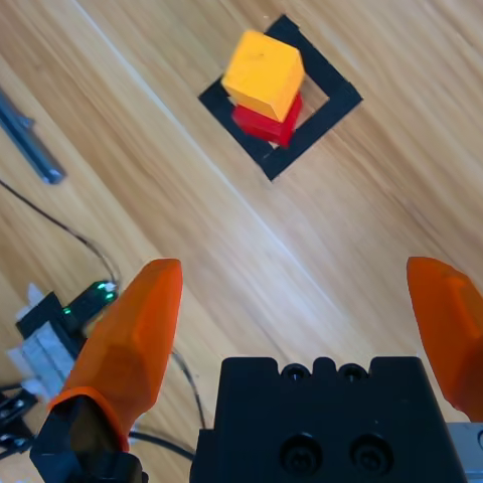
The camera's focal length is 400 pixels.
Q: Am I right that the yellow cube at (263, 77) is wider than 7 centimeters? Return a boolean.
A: false
